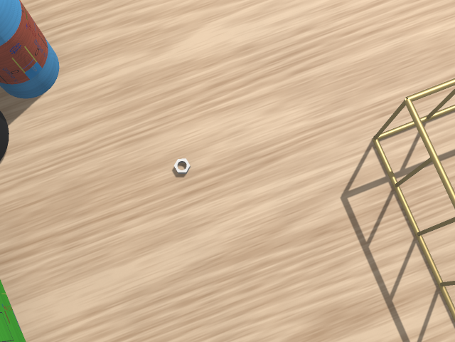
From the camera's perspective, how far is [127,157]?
601mm

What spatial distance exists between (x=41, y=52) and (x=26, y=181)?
0.390 ft

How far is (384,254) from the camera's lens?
582mm

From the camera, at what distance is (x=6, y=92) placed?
614 millimetres

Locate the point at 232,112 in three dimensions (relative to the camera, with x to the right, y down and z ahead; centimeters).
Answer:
(0.4, -5.5, 61.0)

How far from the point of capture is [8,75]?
0.55m

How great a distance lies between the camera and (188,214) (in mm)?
590

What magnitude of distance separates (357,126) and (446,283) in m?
0.16

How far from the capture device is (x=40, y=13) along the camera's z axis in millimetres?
632

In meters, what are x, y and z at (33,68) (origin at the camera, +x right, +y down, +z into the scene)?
(-0.168, -0.089, 0.564)

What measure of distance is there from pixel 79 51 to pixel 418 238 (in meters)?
0.36

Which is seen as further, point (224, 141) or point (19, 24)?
point (224, 141)

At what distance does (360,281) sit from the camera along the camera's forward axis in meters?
0.58

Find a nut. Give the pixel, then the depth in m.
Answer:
[178, 162], 0.595 m

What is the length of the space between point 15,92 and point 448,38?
412 millimetres

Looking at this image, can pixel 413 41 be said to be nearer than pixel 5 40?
No

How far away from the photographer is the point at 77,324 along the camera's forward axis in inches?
22.44
